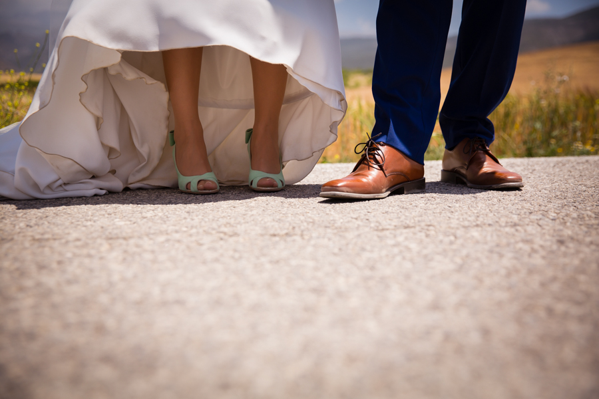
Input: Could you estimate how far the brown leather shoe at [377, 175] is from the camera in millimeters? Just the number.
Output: 1122
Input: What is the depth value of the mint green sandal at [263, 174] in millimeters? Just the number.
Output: 1242
